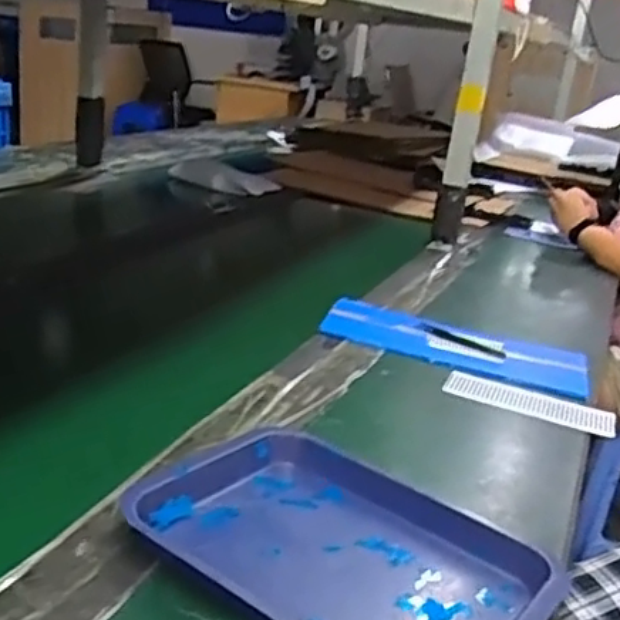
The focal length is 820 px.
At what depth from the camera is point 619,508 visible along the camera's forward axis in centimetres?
228.6

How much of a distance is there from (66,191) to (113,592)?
140.9 cm

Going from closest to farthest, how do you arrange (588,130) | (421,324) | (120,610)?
(120,610), (421,324), (588,130)

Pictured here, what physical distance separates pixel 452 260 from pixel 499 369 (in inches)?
18.73

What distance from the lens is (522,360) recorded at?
3.515 feet

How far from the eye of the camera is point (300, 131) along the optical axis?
9.063ft

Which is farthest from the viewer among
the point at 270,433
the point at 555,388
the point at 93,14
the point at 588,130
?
the point at 588,130

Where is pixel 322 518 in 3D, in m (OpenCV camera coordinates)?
(0.010, 0.167, 0.655)

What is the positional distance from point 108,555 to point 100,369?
170.6cm

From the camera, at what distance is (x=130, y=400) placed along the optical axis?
2.234 m

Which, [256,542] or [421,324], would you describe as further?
[421,324]

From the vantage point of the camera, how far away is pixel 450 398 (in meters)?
0.940

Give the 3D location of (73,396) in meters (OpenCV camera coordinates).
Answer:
(-0.633, 0.230, 2.158)

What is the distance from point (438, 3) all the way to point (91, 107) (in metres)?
0.883

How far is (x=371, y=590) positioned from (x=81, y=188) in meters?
1.438

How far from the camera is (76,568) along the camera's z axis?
55.8cm

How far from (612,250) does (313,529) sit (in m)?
1.163

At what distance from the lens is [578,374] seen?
1.045 m

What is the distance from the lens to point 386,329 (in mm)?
1109

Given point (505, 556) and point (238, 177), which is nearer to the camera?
point (505, 556)

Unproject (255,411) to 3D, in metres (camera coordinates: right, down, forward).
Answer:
(-0.055, 0.102, 0.818)

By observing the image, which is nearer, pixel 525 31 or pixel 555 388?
pixel 555 388

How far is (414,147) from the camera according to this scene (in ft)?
8.376
